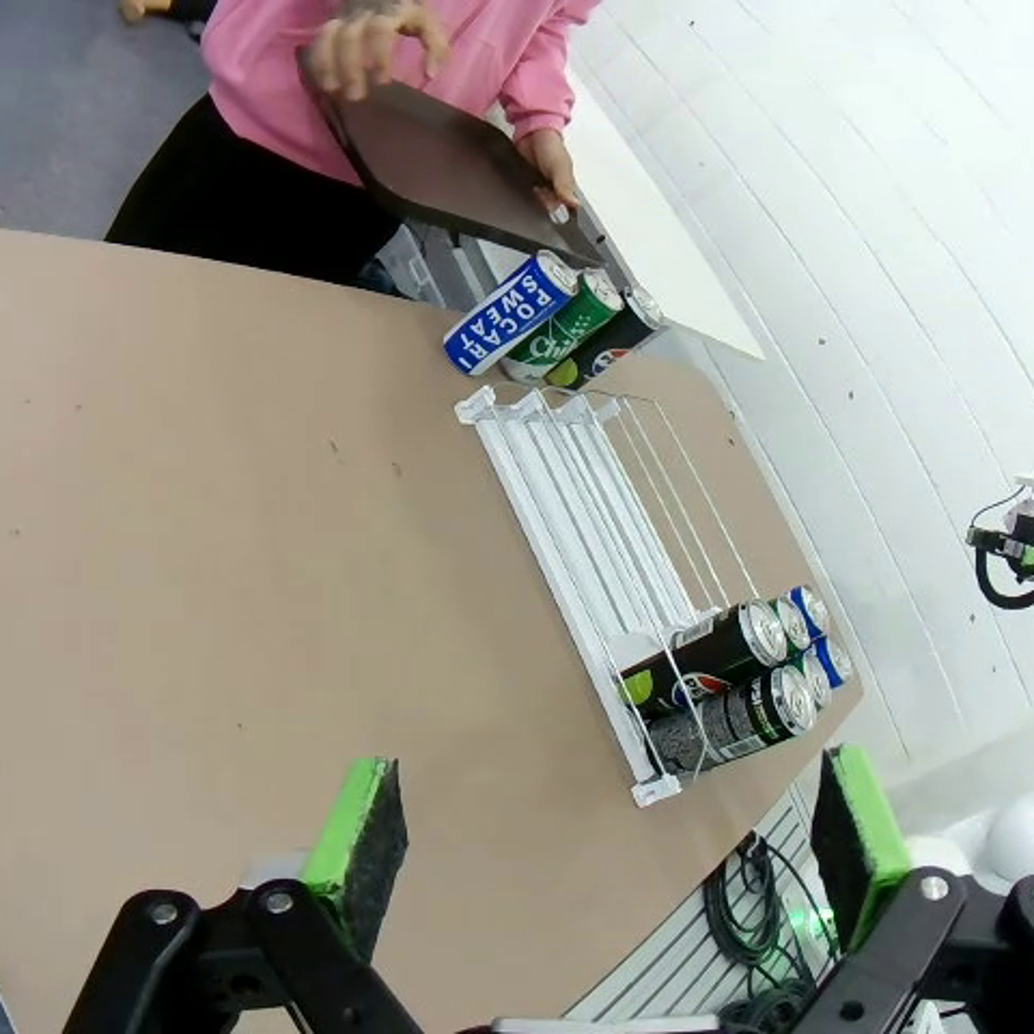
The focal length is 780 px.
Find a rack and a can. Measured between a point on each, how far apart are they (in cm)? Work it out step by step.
Rack: pixel (597, 474), depth ≈ 80.7 cm
Can: pixel (535, 291), depth ≈ 65.9 cm
Offset in the image plane ≈ 16.4 cm
Depth offset = 80.7 − 65.9 = 14.8 cm
Straight-line distance = √(offset in the image plane² + depth offset²) = √(16.4² + 14.8²) = 22.1 cm
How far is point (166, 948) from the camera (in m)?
0.088
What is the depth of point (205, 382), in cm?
49.4
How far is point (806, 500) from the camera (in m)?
2.057
